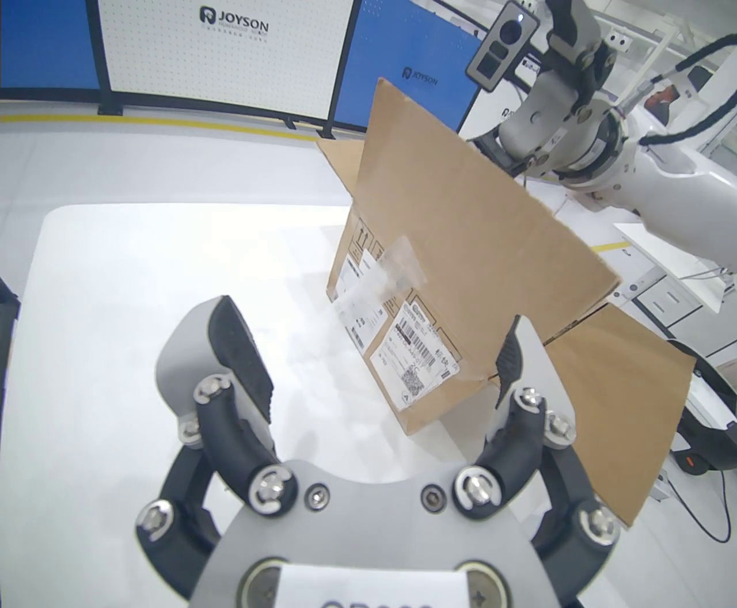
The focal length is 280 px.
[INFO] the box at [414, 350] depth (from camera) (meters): 0.27
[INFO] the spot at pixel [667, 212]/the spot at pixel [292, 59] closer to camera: spot at pixel [667, 212]
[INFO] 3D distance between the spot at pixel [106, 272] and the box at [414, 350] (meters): 0.39
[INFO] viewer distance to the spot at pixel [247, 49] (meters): 1.71
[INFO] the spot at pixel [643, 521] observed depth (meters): 1.05
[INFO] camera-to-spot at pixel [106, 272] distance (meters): 0.32
